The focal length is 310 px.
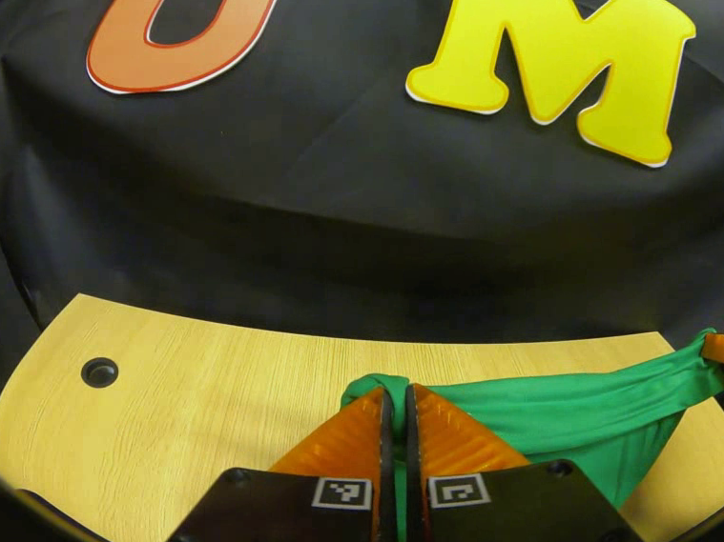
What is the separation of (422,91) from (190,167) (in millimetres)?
226

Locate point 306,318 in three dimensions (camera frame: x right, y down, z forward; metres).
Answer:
(-0.068, 0.066, 0.364)

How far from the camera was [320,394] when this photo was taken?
0.293 m

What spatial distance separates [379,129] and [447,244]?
5.60 inches

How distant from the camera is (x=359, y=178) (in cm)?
25.2

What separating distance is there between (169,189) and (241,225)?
0.311 feet

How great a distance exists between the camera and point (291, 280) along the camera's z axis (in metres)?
0.326

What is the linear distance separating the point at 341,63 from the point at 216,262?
0.855 ft

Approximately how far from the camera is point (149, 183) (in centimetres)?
25.4

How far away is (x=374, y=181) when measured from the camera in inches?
9.98

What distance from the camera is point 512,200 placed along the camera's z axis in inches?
10.03

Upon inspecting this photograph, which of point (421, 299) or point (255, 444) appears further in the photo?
point (421, 299)

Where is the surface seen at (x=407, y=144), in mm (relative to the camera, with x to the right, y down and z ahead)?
(36, -120, 231)

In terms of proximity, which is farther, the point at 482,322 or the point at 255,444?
the point at 482,322

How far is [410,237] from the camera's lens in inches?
11.29

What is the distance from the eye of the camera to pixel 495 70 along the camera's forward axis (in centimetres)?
17.9

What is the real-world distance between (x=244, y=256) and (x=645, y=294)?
22.30 inches

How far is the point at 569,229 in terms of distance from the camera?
0.267 meters

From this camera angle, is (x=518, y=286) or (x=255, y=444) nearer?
(x=255, y=444)

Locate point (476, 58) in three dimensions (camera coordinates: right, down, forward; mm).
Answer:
(86, -195, 174)

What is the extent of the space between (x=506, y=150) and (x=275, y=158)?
0.671ft
